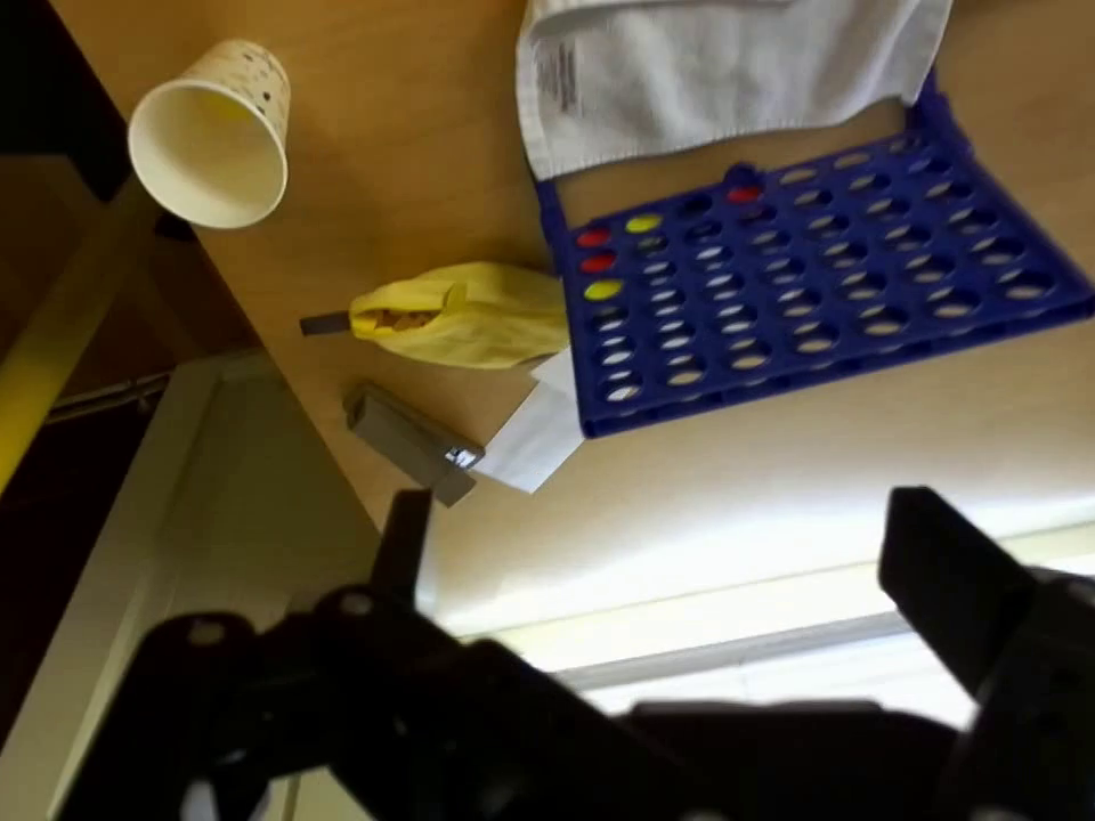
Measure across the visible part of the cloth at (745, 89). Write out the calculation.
Physical span ≈ 26.9 cm
Endpoints: (516, 89), (919, 89)
Apparent span = 919 − 516 = 403 px
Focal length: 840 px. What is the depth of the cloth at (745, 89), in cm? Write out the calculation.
Distance = focal length × physical span / apparent span = 840 × 26.9 / 403 = 56.1 cm
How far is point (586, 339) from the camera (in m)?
0.51
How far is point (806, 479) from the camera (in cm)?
86.3
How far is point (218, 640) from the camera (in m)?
0.11
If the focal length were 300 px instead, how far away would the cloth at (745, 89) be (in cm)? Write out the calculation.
Distance = focal length × physical span / apparent span = 300 × 26.9 / 403 = 20.0 cm
